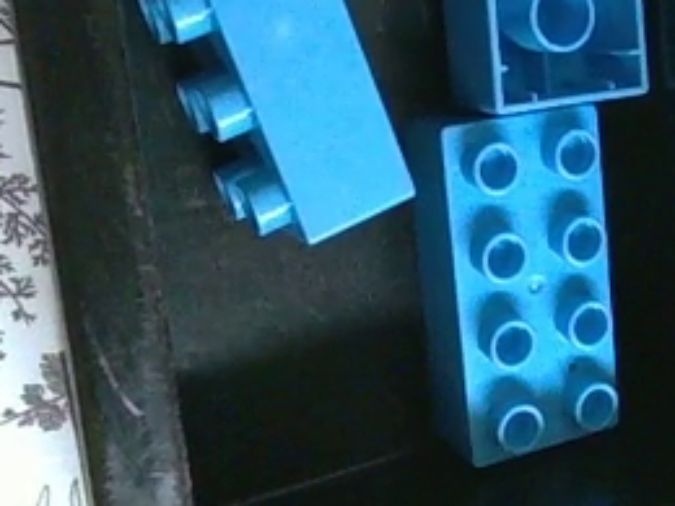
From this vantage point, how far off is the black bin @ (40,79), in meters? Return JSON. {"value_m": 0.098}
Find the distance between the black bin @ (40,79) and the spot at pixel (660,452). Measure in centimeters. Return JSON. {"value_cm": 13.9}
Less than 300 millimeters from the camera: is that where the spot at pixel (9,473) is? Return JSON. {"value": true}
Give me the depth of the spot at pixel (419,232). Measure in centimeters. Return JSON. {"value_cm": 19.1}
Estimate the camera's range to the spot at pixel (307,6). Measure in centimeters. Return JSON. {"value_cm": 14.8}
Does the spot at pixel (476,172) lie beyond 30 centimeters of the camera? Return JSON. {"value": false}
